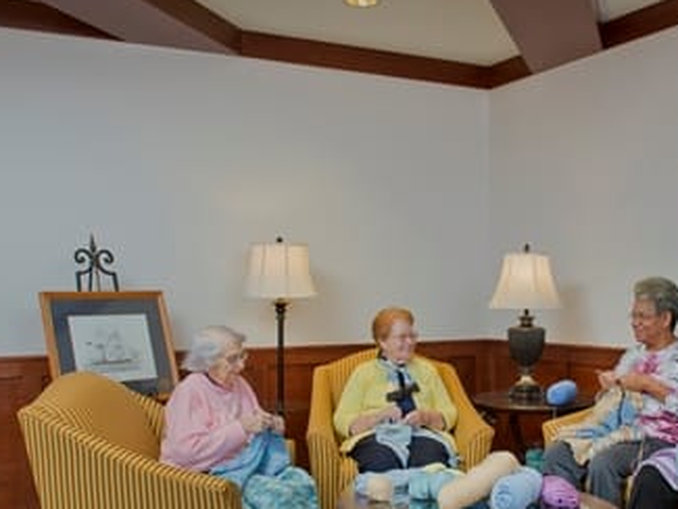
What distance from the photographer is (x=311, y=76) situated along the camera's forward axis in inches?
209

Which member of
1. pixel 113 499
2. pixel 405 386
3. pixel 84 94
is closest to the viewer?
pixel 113 499

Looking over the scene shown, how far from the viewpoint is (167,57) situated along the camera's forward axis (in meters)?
5.00

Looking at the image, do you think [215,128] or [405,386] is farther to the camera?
[215,128]

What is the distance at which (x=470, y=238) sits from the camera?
5.66 meters

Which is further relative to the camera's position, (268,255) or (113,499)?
(268,255)

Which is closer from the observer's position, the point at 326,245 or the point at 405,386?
the point at 405,386

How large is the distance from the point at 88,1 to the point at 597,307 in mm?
3004

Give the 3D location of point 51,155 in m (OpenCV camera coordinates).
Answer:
(-1.46, -0.50, 4.74)

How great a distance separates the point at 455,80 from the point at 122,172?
7.08 ft

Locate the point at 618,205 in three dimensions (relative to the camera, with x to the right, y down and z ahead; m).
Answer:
(1.54, -0.27, 4.71)

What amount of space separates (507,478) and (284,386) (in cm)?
251

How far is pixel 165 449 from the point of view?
10.9 ft

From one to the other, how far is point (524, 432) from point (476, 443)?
1.32 m

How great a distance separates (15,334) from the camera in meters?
4.63

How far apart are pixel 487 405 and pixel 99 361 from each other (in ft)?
6.41

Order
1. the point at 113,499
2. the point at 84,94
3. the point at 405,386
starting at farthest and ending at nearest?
the point at 84,94 > the point at 405,386 > the point at 113,499

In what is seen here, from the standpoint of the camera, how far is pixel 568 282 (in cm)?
502

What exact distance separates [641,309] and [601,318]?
109 cm

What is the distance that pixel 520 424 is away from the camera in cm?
510

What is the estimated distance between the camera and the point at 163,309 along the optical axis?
474cm

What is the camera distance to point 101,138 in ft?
15.9

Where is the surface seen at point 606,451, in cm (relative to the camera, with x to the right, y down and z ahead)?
(111, 82, 350)
